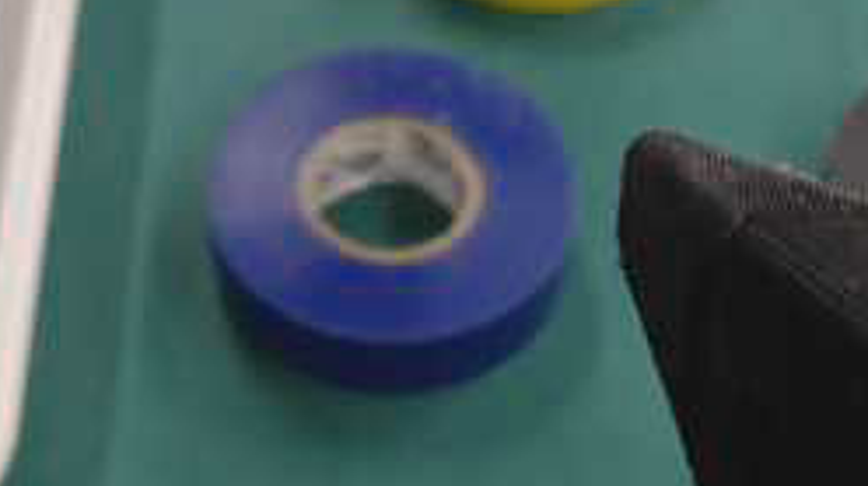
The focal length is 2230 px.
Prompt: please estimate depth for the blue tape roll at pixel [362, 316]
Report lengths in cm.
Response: 43.2

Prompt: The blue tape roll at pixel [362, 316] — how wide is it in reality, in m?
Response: 0.072

